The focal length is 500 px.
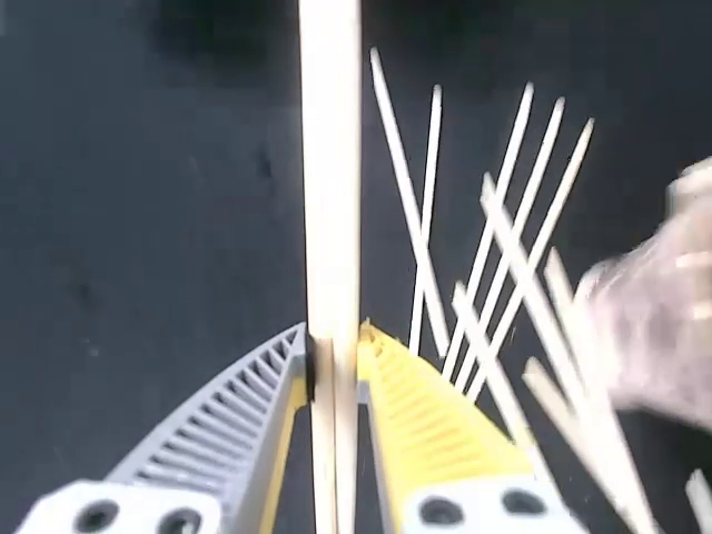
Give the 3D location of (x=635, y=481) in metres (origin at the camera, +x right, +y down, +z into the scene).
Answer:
(0.164, 0.123, 0.284)

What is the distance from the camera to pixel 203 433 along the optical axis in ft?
0.30

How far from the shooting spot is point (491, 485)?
0.252ft

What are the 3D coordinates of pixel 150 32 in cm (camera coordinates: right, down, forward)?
(-15.7, -18.5, 41.2)

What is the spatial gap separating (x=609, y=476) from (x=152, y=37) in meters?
0.45

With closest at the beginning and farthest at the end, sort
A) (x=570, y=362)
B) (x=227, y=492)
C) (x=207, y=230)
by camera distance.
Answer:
(x=227, y=492), (x=570, y=362), (x=207, y=230)

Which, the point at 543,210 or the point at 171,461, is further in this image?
the point at 543,210

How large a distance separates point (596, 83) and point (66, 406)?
1.428 feet

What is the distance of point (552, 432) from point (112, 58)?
42.9 cm

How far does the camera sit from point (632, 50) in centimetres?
32.0

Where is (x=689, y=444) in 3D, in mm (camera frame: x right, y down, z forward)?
(191, 102, 280)

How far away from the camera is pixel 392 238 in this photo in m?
0.34

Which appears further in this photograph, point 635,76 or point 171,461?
point 635,76

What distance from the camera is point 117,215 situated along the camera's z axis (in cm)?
39.9

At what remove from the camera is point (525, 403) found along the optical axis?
305 millimetres

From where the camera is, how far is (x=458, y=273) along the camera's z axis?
32.7 cm

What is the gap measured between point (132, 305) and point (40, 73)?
0.737 ft

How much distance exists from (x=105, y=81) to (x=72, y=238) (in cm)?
13.2

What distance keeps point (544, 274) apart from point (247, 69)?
10.26 inches

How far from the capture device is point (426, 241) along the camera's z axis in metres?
0.34

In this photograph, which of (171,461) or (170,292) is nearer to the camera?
(171,461)

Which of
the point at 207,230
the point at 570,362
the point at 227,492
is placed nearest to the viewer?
the point at 227,492

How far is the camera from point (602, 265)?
306mm
